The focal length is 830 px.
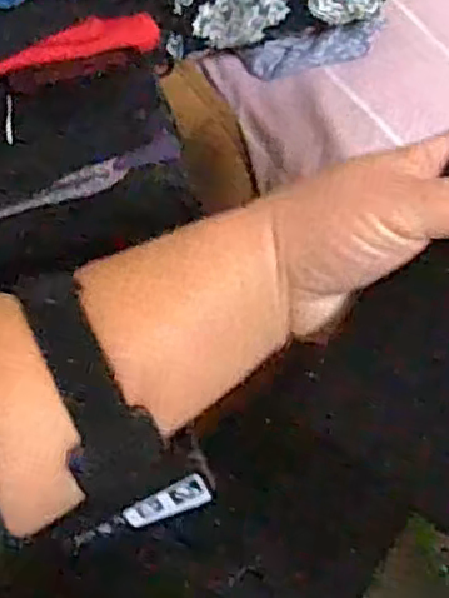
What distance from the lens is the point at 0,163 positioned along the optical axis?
1.714 ft

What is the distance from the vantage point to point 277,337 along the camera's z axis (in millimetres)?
332

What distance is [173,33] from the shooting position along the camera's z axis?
0.670m

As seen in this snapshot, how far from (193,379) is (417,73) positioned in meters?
0.521

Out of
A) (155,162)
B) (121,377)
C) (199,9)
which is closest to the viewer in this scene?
(121,377)

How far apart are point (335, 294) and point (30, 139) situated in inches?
11.04

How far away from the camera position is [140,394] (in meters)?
0.306

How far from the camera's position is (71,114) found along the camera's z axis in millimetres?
521

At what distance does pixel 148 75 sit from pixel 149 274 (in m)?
0.255

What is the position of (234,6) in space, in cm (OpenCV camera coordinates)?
(0.9, -24.4, 67.5)

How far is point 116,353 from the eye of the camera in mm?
302

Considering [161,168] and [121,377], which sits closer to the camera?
[121,377]

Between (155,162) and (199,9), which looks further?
(199,9)

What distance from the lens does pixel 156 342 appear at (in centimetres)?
30.5

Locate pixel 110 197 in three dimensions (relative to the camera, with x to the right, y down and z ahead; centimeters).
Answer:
(-7.9, -7.1, 57.1)

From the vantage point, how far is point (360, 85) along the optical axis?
29.32 inches

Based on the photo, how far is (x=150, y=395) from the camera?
0.307 meters

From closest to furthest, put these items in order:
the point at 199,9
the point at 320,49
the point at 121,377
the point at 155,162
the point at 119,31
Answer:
the point at 121,377
the point at 119,31
the point at 155,162
the point at 199,9
the point at 320,49

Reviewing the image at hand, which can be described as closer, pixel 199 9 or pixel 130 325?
pixel 130 325

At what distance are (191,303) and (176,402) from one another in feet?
0.124

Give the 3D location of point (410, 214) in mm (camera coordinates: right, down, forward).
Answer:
(65, -30, 296)

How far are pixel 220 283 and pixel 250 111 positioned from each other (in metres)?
0.452
